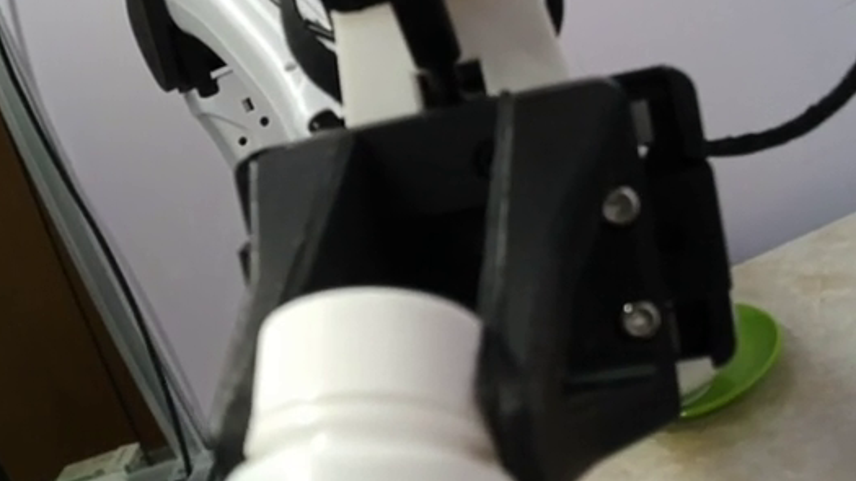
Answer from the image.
the round white cap at (375,344) actual length: 24 mm.
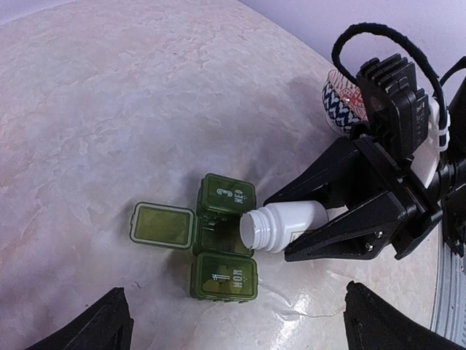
the white bottle actual length: 59 mm.
